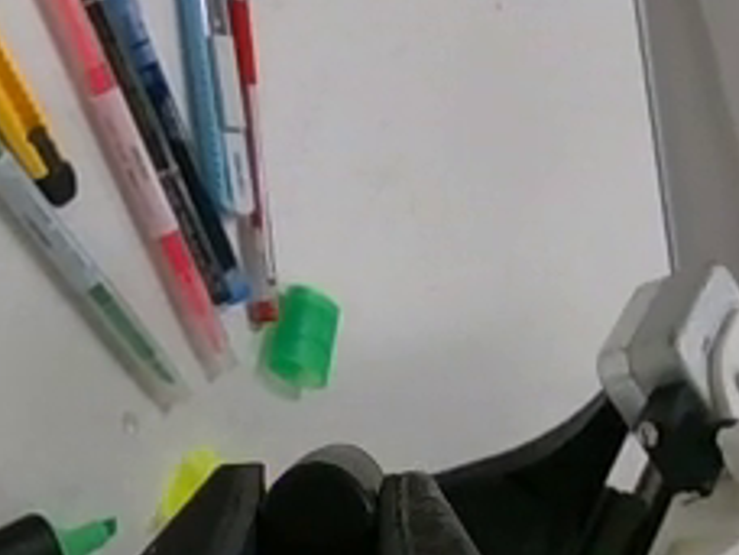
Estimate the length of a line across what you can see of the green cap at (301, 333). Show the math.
True span ≈ 3.6 cm
Edge pixels: (292, 387), (309, 288)
Span in pixels = sqrt((309 - 292)^2 + (387 - 288)^2) = 100 px
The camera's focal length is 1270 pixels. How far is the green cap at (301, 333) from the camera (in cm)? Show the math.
Depth = focal length * true span / span in pixels = 1270 * 3.6 / 100 = 45.7 cm
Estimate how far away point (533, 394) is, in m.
0.62
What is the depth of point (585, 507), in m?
0.36
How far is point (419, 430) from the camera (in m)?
0.54
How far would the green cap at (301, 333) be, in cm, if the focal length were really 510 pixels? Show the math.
Depth = focal length * true span / span in pixels = 510 * 3.6 / 100 = 18.4 cm
